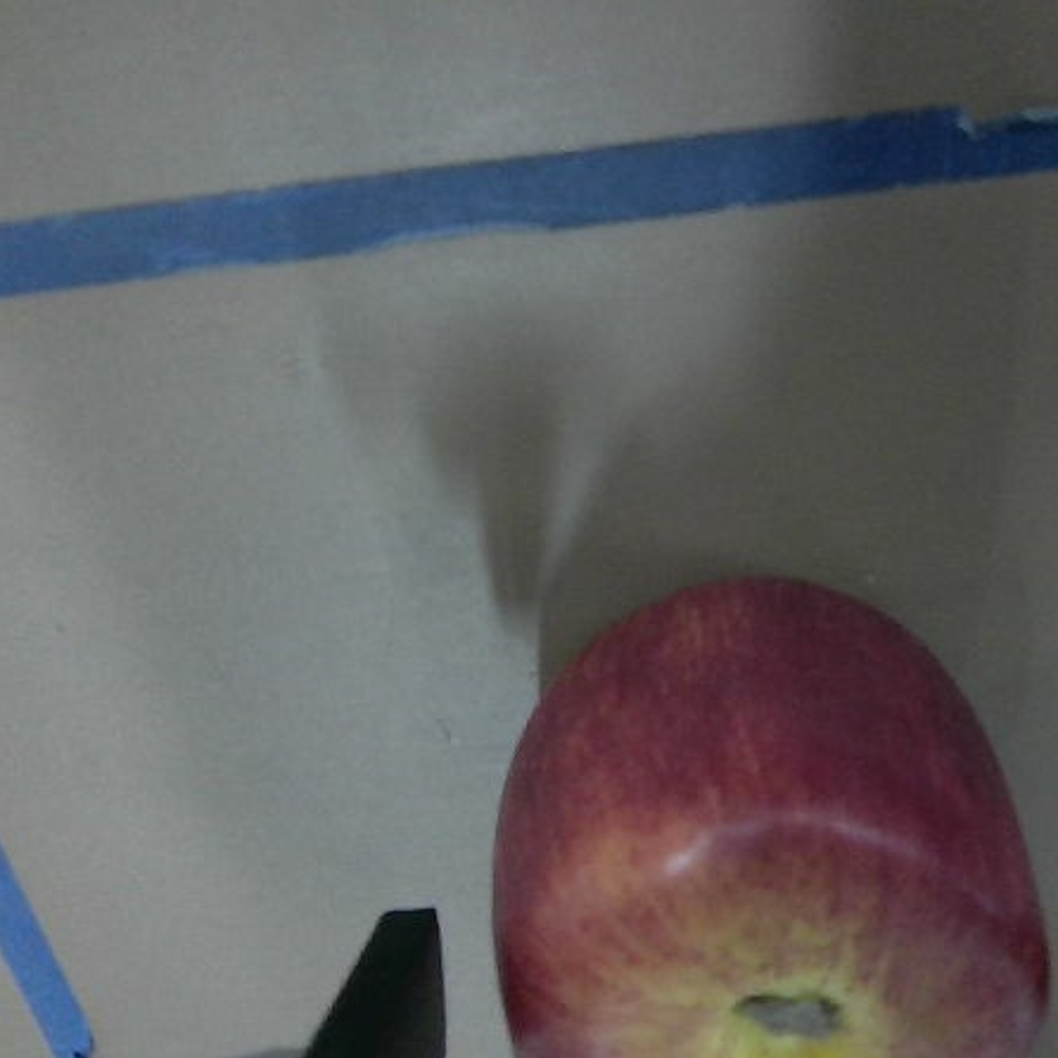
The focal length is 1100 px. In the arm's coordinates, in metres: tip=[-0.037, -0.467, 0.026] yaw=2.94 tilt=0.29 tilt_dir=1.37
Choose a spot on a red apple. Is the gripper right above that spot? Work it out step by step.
Red apple: at (765, 895)
Spot straight below the gripper: (770, 927)
Error right in the image ≈ -0.002 m
Error up in the image ≈ 0.030 m
Image right, in the arm's axes = (cos(yaw), sin(yaw)) = (cos(2.94), sin(2.94)) = (-0.980, 0.200)
Image up, in the arm's axes = (-sin(yaw), cos(yaw)) = (-0.200, -0.980)
Move = error right * image right + error up * image up = -0.002 * (-0.980, 0.200) + 0.030 * (-0.200, -0.980) = (-0.004, -0.030) m
Goal = tip + move = (-0.037, -0.467) + (-0.004, -0.030) = (-0.041, -0.497) m
Length of the move = sqrt((-0.004)^2 + (-0.030)^2) = 0.030 m
Lined up (within 0.02 m)? 0.030 >= 0.02, so no
